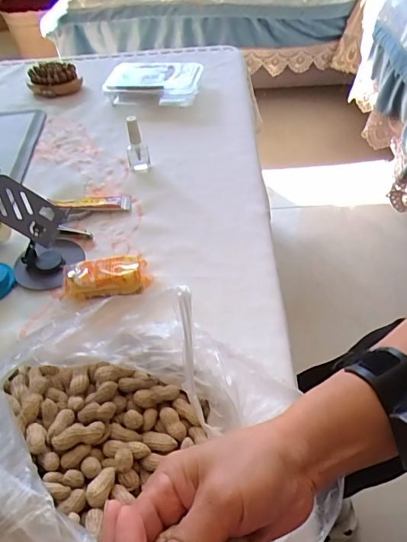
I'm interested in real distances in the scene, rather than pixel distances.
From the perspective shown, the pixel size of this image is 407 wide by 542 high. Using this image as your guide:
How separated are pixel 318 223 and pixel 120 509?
1.026 m

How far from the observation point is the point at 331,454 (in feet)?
0.835

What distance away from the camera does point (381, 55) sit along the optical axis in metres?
1.098

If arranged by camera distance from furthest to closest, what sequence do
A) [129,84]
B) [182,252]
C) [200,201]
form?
[129,84] → [200,201] → [182,252]

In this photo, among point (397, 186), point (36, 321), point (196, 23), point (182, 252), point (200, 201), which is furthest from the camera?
point (196, 23)

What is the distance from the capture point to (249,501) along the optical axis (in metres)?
0.218

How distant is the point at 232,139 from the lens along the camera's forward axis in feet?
2.191

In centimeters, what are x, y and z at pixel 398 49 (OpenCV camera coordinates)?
(44.5, -50.4, 98.0)

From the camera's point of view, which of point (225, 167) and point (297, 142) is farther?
point (297, 142)

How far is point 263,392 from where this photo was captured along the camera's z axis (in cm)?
35.1

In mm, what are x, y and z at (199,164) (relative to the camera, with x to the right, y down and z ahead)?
(-6, -159, 637)

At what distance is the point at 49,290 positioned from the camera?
0.492 metres

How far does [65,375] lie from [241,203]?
316 millimetres

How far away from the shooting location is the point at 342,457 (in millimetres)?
258

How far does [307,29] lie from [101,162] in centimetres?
103.5

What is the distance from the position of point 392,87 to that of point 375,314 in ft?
1.738

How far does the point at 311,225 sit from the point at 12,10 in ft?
4.373

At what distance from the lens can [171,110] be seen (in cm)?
75.4

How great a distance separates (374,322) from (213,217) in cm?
53.3

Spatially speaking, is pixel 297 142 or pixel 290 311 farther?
pixel 297 142

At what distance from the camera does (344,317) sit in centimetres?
93.0

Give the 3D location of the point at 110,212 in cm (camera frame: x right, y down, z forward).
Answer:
(-12.6, -8.0, 58.2)

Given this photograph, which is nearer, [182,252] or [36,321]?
[36,321]
